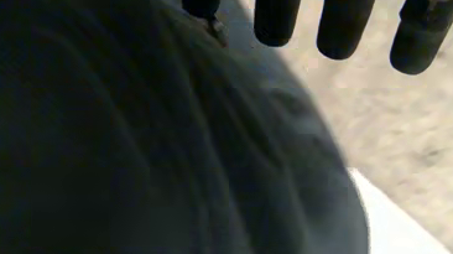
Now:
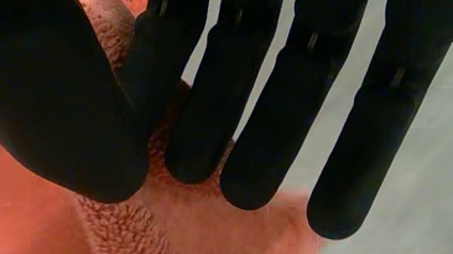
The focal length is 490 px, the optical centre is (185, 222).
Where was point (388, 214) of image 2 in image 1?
out of view
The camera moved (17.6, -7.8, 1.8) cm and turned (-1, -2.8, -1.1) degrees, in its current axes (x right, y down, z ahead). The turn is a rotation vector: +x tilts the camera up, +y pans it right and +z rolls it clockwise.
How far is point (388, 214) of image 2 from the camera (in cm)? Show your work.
Same point in image 1: out of view, so can't triangulate
Depth by eye ≈ 52.7 cm
